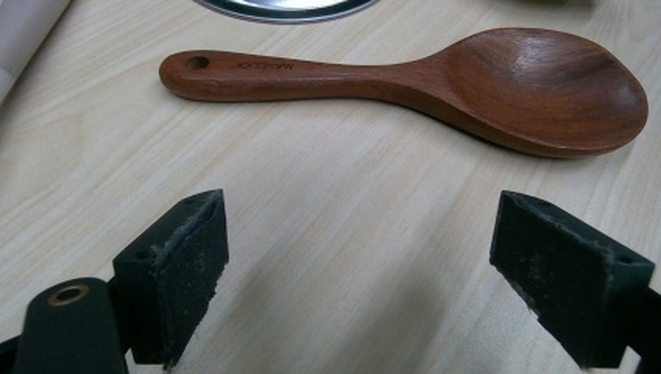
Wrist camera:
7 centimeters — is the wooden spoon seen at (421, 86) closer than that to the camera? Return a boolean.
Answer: false
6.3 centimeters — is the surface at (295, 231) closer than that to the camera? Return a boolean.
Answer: false
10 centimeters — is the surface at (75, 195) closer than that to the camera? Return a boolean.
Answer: false
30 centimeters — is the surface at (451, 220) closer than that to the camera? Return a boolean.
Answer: true
